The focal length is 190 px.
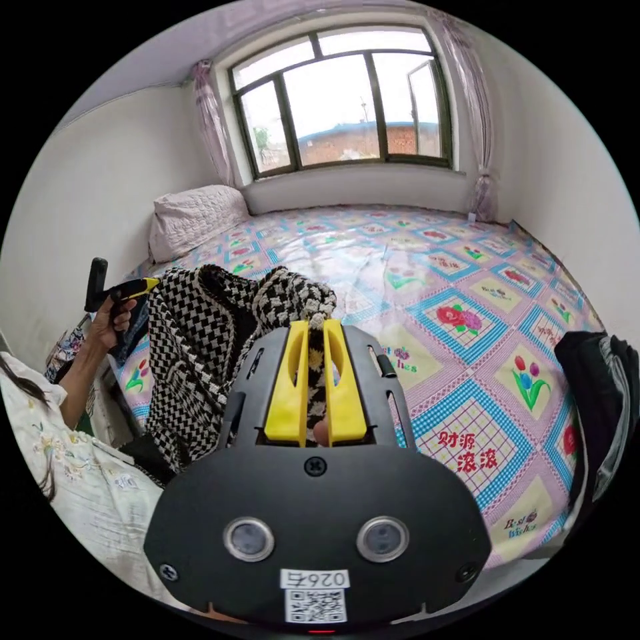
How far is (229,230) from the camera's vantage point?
67.08 inches

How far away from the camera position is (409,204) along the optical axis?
1436 millimetres

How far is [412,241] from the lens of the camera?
35.20 inches

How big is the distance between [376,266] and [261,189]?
5.920 ft

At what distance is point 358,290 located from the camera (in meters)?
0.644

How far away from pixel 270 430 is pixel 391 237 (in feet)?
3.643

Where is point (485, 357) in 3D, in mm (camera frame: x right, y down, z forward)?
(428, 84, 373)

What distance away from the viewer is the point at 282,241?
44.25 inches

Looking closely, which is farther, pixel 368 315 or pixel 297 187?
pixel 297 187

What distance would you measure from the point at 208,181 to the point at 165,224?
37.63 inches

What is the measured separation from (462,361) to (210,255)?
5.277 feet

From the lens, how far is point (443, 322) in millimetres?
483

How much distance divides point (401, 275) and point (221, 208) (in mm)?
1978

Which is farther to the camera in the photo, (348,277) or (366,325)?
(348,277)

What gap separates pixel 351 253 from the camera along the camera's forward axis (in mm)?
864

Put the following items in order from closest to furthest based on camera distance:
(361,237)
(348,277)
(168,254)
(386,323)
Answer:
(386,323) < (348,277) < (361,237) < (168,254)

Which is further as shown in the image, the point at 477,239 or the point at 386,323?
the point at 477,239

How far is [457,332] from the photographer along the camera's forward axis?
447 mm

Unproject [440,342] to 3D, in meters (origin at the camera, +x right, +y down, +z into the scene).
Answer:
(0.316, 0.047, 0.436)

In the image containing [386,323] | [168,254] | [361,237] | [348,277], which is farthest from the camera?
[168,254]

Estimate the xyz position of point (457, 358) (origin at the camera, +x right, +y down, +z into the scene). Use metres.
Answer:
(0.343, 0.084, 0.393)

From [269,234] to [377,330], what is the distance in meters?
1.195

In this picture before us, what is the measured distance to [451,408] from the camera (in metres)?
0.316
